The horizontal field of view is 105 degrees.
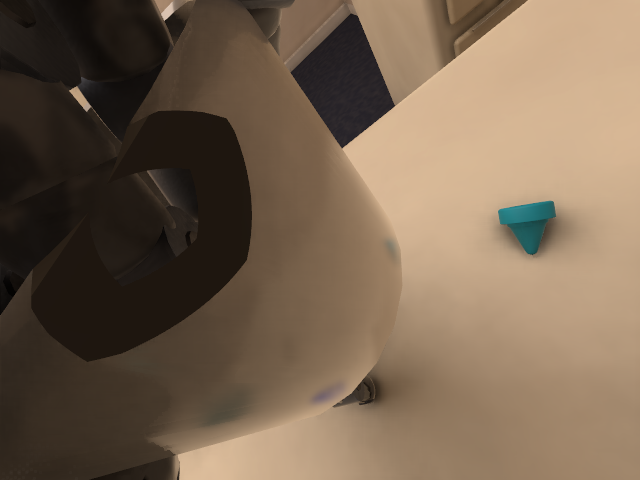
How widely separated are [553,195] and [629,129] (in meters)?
0.052

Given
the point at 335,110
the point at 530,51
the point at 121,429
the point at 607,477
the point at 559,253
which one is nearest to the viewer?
the point at 121,429

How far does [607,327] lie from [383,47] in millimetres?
1060

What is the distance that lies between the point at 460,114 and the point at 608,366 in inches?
7.55

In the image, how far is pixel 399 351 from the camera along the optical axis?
157 millimetres

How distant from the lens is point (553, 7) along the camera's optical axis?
8.06 inches

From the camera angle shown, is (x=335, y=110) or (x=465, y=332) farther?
(x=335, y=110)

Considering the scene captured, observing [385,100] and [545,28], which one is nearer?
[545,28]

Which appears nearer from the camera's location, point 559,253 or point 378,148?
point 559,253

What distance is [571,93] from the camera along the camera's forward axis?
0.546ft

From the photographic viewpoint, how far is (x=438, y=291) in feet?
0.522

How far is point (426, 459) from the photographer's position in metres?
0.127

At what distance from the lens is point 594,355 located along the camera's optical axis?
0.365ft

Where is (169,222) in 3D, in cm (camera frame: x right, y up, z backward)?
(-1.8, 0.2, -3.0)

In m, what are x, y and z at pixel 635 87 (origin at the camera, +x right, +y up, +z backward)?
(0.188, 0.091, -0.147)

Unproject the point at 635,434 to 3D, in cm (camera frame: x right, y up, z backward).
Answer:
(12.3, -7.6, -9.7)

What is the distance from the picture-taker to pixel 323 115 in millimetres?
1838

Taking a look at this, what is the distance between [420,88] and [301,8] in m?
2.904

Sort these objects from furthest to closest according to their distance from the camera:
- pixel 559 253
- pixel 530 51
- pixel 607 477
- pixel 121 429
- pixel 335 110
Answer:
pixel 335 110
pixel 530 51
pixel 559 253
pixel 607 477
pixel 121 429

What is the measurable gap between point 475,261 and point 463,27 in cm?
70.7

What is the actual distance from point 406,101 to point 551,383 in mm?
254

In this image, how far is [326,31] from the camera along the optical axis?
2440mm

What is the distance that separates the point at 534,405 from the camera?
0.376 feet
